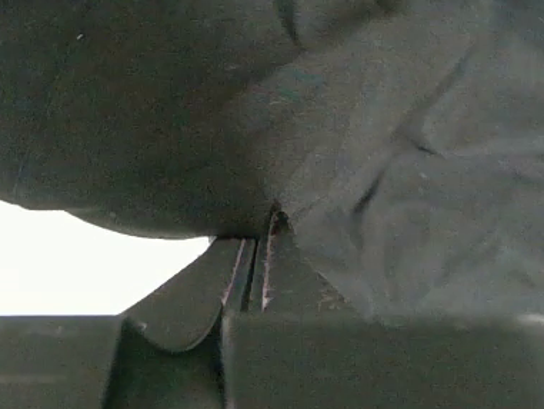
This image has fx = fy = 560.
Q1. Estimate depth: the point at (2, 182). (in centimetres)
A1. 21.8 cm from the camera.

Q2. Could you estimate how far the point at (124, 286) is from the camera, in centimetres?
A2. I'd estimate 29.5 cm.

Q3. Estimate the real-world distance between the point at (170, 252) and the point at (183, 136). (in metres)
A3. I'd say 0.086 m.

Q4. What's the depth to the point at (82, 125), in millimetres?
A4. The depth is 208 mm.

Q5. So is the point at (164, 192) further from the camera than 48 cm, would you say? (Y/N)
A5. N

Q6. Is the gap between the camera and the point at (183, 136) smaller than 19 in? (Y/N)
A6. Y

